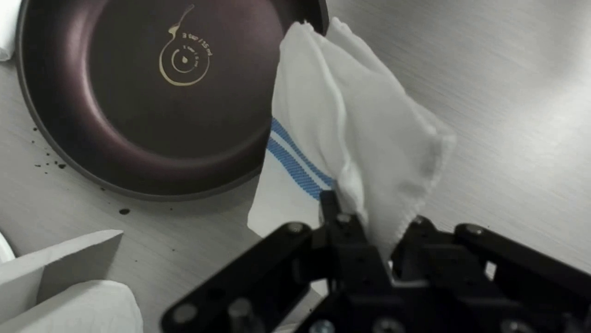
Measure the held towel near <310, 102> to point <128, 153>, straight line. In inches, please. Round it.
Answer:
Looks like 12 in.
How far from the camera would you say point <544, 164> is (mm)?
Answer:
Its depth is about 373 mm.
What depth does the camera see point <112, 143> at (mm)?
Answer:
About 383 mm from the camera.
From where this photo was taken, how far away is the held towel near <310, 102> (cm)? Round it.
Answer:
Depth: 16 cm.
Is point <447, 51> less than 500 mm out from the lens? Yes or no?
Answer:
Yes
